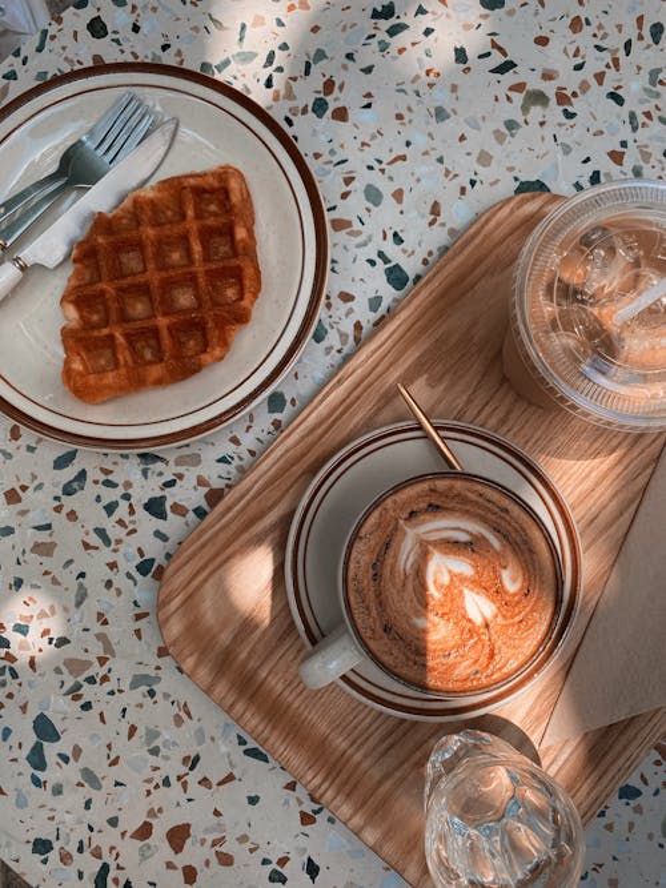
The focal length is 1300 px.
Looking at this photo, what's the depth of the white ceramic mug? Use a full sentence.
The white ceramic mug appears at a camera distance of 59.5cm.
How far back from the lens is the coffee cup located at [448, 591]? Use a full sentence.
As far as I can tell, the coffee cup located at [448, 591] is 59.4cm from the camera.
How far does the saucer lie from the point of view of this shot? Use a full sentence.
The camera sees the saucer at a depth of 64.0cm.
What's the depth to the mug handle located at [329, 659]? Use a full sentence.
The distance from the camera to the mug handle located at [329, 659] is 59.6cm.
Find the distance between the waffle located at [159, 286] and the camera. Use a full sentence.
Along the camera's viewing axis, the waffle located at [159, 286] is 67.3cm out.
